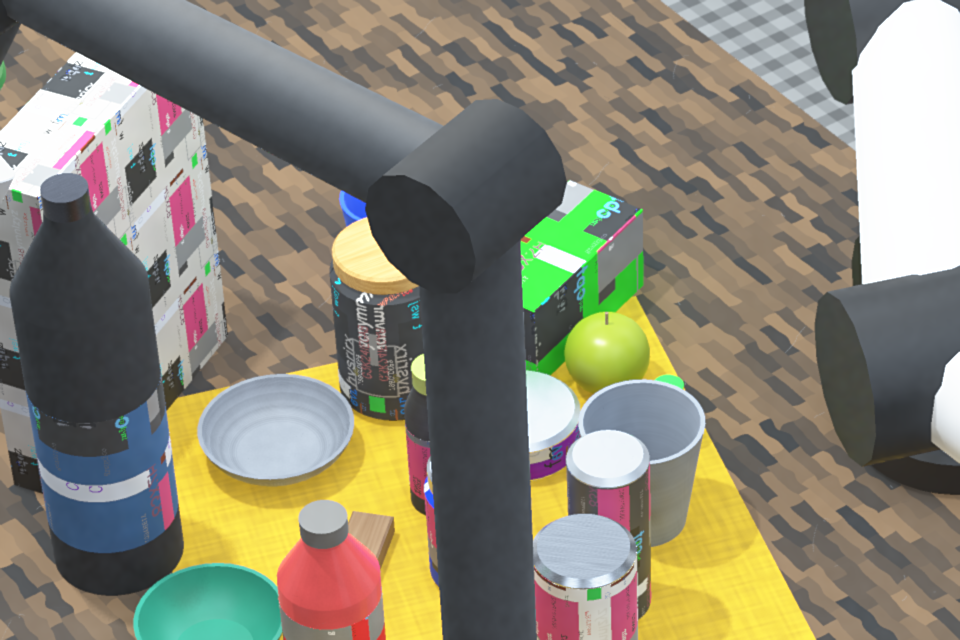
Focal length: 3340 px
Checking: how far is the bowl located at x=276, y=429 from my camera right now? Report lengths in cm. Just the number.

234

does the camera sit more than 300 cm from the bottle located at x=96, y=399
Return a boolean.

false

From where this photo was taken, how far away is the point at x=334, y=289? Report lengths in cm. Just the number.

230

